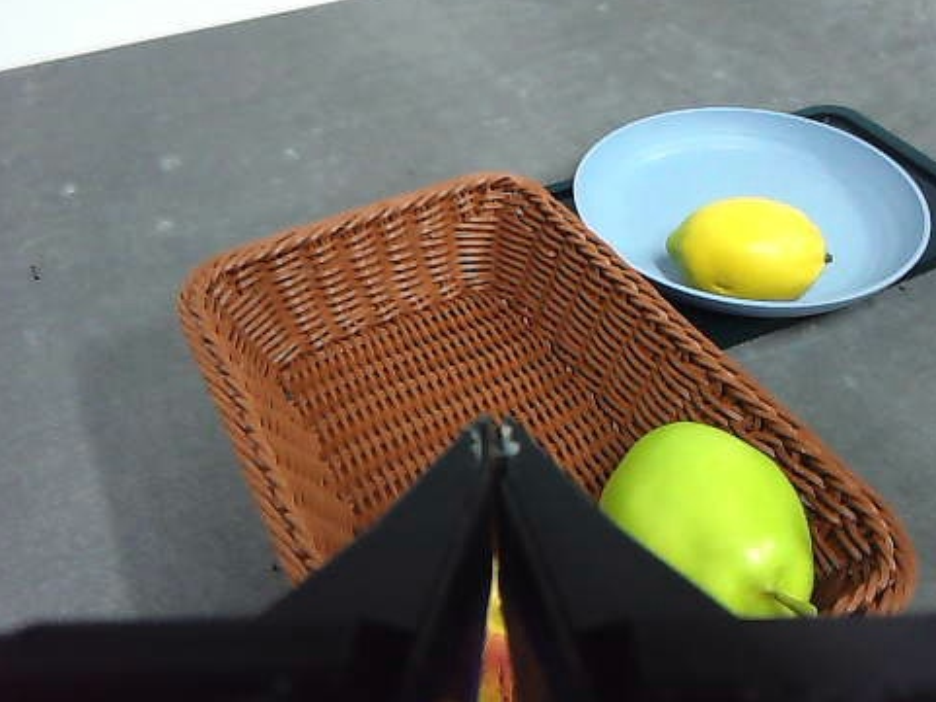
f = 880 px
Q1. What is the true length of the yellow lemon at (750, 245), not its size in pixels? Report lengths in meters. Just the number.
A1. 0.080

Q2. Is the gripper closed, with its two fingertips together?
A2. Yes, the tips are together.

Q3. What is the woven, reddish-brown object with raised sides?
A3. A wicker basket.

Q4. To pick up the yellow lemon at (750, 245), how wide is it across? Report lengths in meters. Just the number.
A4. 0.055

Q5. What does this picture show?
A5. A dark gripper points toward a brown wicker basket holding a green fruit on a grey surface, beside a light-blue plate with a yellow lemon on it.

